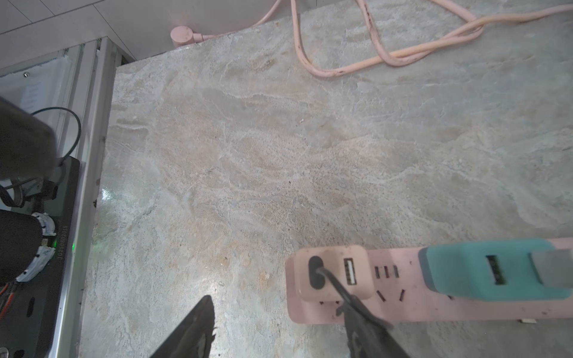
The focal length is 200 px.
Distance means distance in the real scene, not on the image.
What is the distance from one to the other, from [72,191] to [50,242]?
0.058 meters

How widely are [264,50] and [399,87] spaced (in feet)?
0.587

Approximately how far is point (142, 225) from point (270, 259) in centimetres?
14.5

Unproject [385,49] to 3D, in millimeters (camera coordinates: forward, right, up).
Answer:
(228, 123, 148)

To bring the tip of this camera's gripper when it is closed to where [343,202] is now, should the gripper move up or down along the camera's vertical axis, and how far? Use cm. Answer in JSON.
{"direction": "up", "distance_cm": 3.9}

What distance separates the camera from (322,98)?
23.6 cm

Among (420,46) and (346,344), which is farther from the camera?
(420,46)

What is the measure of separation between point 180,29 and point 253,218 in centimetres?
34.3

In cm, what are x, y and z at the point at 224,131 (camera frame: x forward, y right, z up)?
(24.3, -6.4, 6.6)

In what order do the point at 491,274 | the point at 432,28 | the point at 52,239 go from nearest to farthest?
the point at 491,274 < the point at 52,239 < the point at 432,28

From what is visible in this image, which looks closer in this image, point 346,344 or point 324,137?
point 346,344

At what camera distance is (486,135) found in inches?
7.57

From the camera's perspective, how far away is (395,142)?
20.4 centimetres

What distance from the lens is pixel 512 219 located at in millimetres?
166

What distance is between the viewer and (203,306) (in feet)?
0.279

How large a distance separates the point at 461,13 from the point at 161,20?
1.388ft

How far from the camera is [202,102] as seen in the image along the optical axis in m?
0.264

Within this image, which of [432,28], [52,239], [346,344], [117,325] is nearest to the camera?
[346,344]

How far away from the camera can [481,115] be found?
0.199 meters

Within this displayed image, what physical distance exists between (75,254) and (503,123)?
0.452 m

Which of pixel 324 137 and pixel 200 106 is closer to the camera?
pixel 324 137

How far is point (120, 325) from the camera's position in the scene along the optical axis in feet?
0.609

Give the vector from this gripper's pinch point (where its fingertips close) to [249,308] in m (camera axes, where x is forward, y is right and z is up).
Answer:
(0.079, -0.025, -0.045)

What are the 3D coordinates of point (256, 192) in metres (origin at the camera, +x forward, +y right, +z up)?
(0.210, -0.022, -0.003)

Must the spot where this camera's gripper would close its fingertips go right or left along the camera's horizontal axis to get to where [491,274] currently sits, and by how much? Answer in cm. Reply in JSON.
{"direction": "right", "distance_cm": 10.0}

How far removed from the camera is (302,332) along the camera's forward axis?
0.532 ft

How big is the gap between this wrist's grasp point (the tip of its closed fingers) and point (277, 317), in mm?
88
